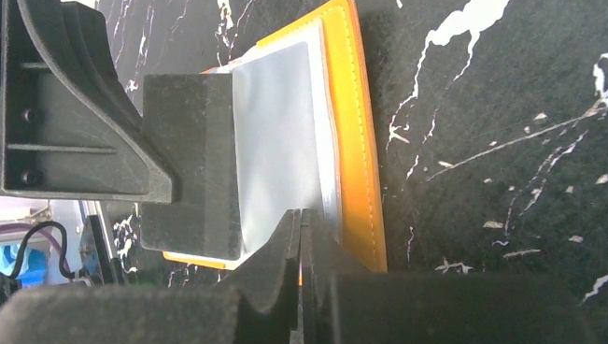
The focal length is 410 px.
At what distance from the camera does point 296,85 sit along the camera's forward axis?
153 millimetres

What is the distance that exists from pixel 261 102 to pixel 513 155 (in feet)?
0.331

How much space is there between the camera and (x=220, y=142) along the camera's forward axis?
0.186 metres

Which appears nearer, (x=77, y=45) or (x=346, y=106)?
(x=346, y=106)

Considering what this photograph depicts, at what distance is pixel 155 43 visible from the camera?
0.961 feet

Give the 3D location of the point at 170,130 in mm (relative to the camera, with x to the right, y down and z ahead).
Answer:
(-63, -20, 190)

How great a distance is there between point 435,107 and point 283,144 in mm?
64

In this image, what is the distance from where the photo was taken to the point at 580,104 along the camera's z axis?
0.298 feet

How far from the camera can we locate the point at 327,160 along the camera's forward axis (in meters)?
0.143

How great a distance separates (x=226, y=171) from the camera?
0.187 meters

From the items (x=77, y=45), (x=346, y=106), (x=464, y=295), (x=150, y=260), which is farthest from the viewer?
(x=150, y=260)

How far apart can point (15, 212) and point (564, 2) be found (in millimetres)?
798

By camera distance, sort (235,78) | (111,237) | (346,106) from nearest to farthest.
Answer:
(346,106), (235,78), (111,237)

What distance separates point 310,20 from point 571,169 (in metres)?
0.097

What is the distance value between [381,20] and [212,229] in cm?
11.8

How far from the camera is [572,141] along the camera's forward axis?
3.64 inches

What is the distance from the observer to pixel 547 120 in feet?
0.315

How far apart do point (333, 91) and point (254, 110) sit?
46mm

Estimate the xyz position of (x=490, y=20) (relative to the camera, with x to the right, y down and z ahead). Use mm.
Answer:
(50, -40, 106)

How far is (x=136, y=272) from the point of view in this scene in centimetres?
34.1

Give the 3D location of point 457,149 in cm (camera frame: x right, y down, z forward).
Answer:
(4.4, -0.7, 11.5)

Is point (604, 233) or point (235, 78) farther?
point (235, 78)

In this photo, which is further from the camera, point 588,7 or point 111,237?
point 111,237
